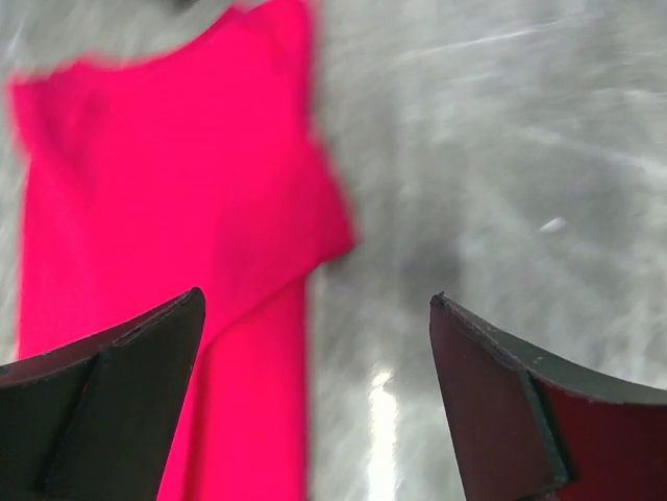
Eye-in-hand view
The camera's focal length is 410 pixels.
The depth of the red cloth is 11 inches.
